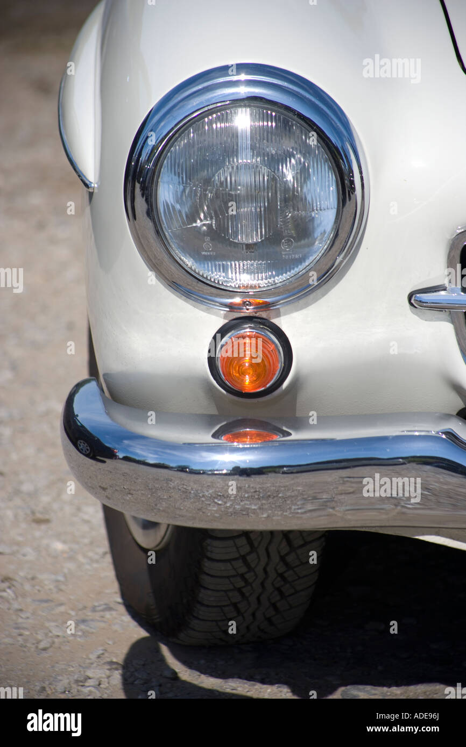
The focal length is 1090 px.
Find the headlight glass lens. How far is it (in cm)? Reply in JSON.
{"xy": [245, 196], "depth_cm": 96.8}
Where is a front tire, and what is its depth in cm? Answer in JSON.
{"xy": [217, 580], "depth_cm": 119.4}
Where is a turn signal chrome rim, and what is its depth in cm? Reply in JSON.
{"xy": [249, 357], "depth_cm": 99.0}
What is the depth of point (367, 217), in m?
0.986
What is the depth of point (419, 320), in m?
0.997
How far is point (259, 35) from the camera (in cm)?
100.0
